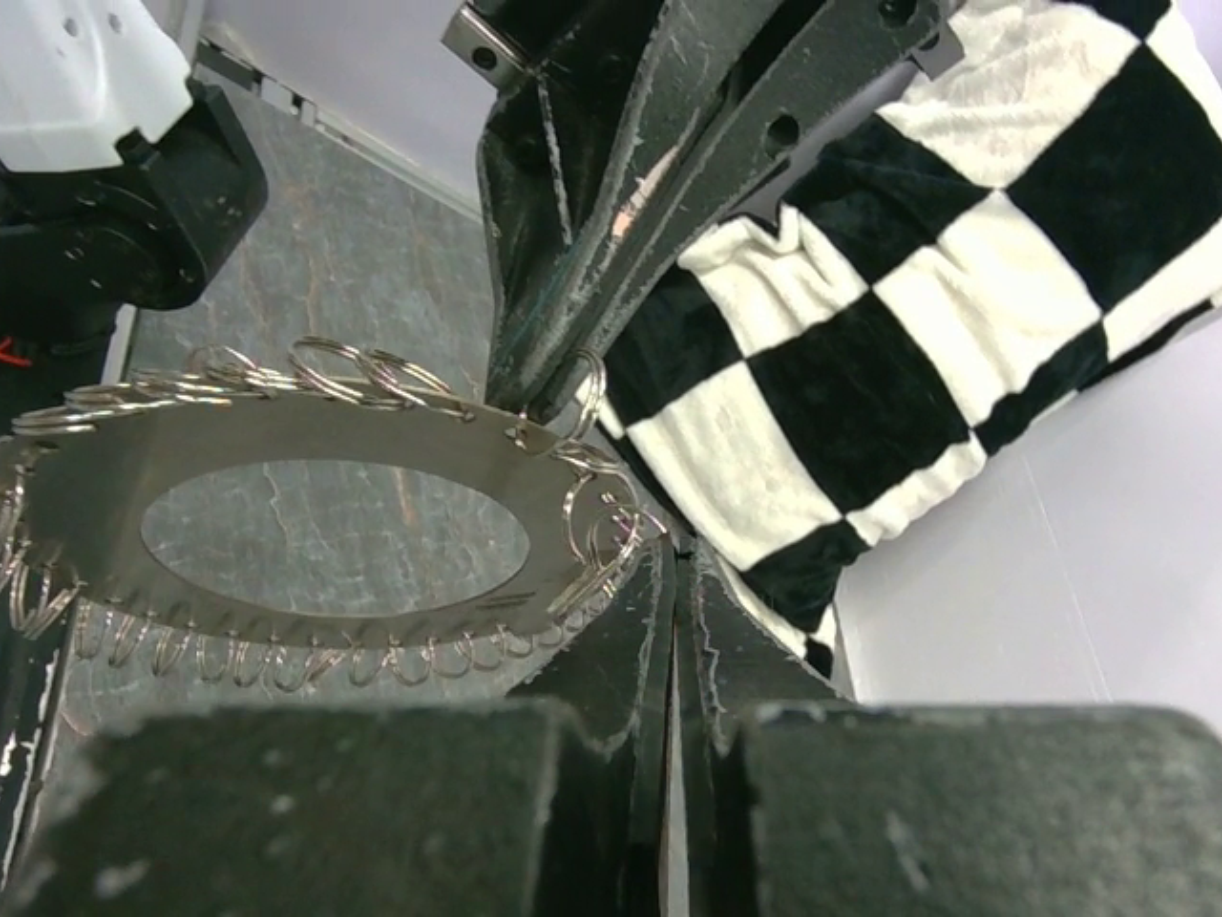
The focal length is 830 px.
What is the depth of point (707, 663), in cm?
8.7
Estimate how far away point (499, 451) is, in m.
0.165
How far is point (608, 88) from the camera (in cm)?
18.6
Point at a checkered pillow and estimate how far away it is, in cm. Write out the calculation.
Location: (1035, 218)
Endpoints: (662, 496), (1211, 75)
Span in the image = √((1211 - 662)² + (496 - 75)²) = 692 px
True span ≈ 54.4 cm
Distance from the camera = focal length × true span / span in the image = 830 × 54.4 / 692 = 65.2 cm
